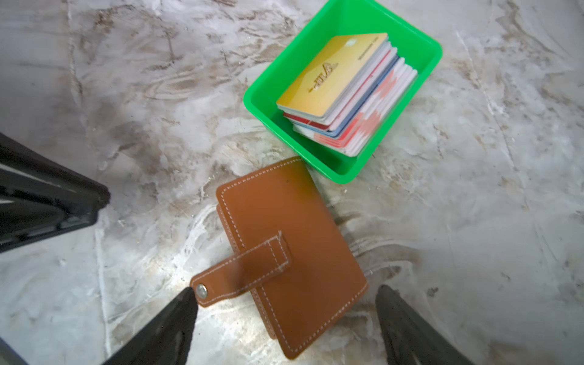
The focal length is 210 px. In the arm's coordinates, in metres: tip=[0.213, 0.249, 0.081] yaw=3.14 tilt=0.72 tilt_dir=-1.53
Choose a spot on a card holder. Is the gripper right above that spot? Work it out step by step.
Card holder: pixel (293, 261)
Going straight down, the gripper lands at: (290, 284)
Error right in the image: about 0.001 m
Error up in the image: about 0.012 m
Image right, in the arm's axes = (cos(yaw), sin(yaw)) = (cos(3.14), sin(3.14)) = (-1.000, 0.002)
Image up, in the arm's axes = (-sin(yaw), cos(yaw)) = (-0.002, -1.000)
Move = error right * image right + error up * image up = 0.001 * (-1.000, 0.002) + 0.012 * (-0.002, -1.000) = (-0.001, -0.012) m
Goal = tip + move = (0.213, 0.249) + (-0.001, -0.012) = (0.212, 0.237) m
Length of the move = sqrt((-0.001)^2 + (-0.012)^2) = 0.012 m
Lined up (within 0.02 m)? 0.012 < 0.02, so yes
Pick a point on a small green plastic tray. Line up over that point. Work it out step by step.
Small green plastic tray: pixel (345, 17)
Going straight down, the gripper lands at: (290, 284)
Error right in the image: about 0.046 m
Error up in the image: about 0.200 m
Image right, in the arm's axes = (cos(yaw), sin(yaw)) = (cos(3.14), sin(3.14)) = (-1.000, 0.002)
Image up, in the arm's axes = (-sin(yaw), cos(yaw)) = (-0.002, -1.000)
Move = error right * image right + error up * image up = 0.046 * (-1.000, 0.002) + 0.200 * (-0.002, -1.000) = (-0.046, -0.200) m
Goal = tip + move = (0.213, 0.249) + (-0.046, -0.200) = (0.167, 0.049) m
Length of the move = sqrt((-0.046)^2 + (-0.200)^2) = 0.205 m
Lined up to begin with (within 0.02 m)? 0.205 >= 0.02, so no
